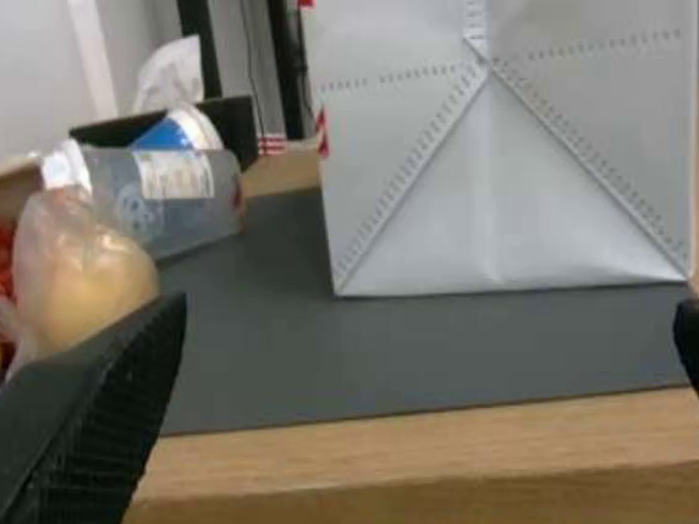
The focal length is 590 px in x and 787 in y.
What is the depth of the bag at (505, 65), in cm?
28.0
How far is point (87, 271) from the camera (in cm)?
32.3
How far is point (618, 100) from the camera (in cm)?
26.9
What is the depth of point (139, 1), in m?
0.904
